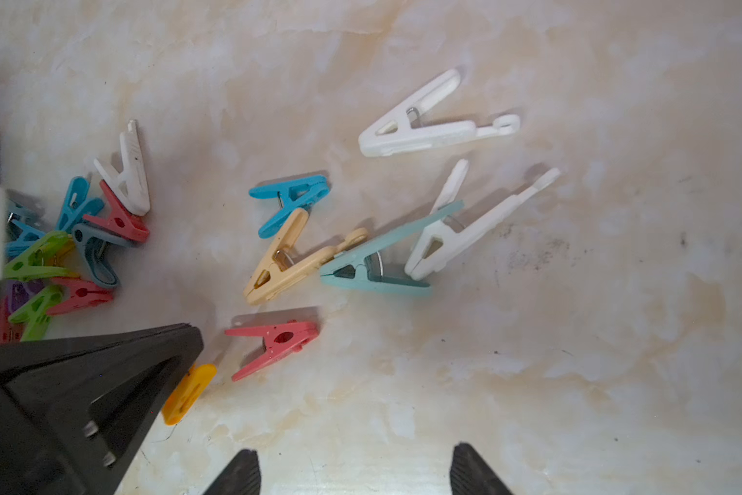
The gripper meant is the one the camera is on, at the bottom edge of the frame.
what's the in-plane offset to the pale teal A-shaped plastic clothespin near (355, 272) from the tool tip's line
3 mm to the left, 15 mm up
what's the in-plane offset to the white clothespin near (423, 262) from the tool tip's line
32 mm to the right, 23 mm up
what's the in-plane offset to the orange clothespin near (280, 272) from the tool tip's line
46 mm to the left, 10 mm up
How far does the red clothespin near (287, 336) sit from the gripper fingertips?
108 mm
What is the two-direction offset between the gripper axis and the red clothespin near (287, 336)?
43 mm to the left, 23 mm down
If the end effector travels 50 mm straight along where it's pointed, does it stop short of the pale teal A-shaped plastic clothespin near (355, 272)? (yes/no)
yes
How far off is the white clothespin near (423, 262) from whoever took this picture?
166 mm
